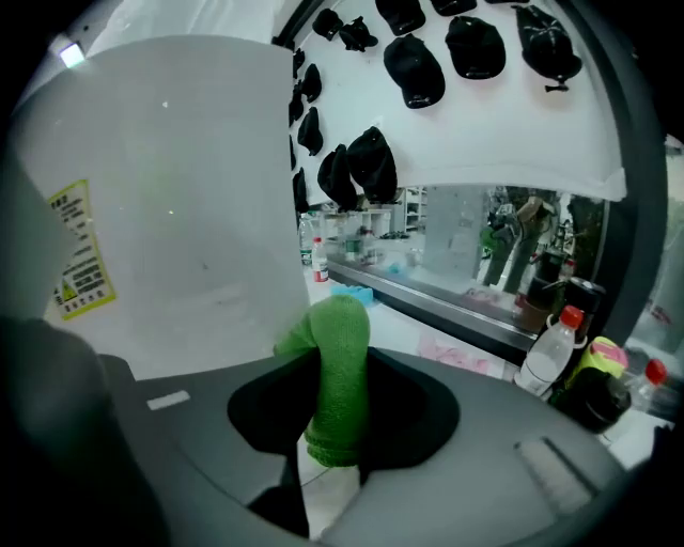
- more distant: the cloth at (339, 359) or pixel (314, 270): pixel (314, 270)
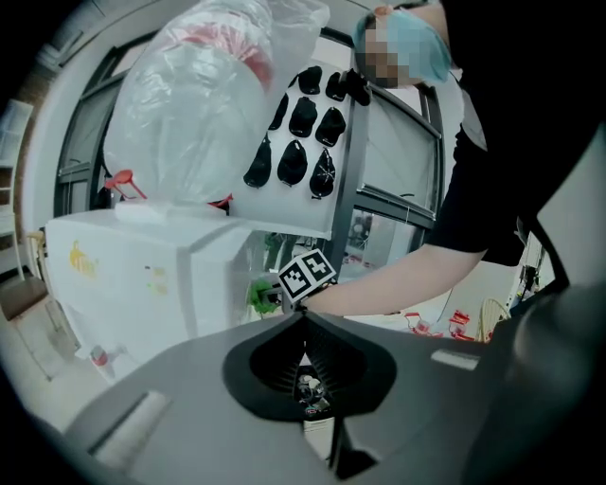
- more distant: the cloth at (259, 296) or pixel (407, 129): pixel (407, 129)
